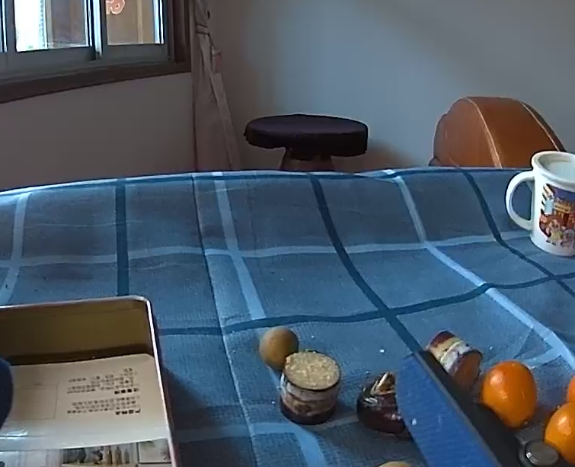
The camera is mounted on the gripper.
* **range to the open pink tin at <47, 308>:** 0.262 metres
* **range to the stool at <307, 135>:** 2.102 metres
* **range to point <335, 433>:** 0.244 metres
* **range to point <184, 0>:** 2.194 metres
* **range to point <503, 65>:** 2.246 metres
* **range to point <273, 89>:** 2.599 metres
